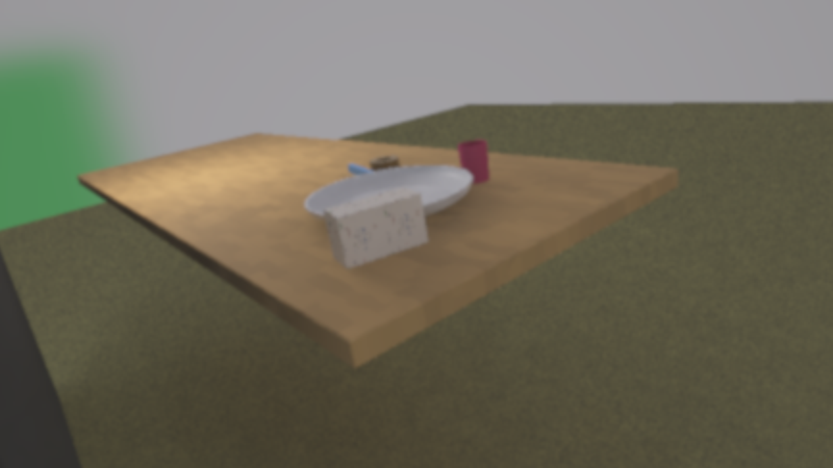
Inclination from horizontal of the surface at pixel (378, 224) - 90°
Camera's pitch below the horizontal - 20°
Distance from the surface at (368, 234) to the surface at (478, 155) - 31.7 cm
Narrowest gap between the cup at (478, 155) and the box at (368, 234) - 22.0 cm
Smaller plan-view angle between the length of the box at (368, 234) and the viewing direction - 65°
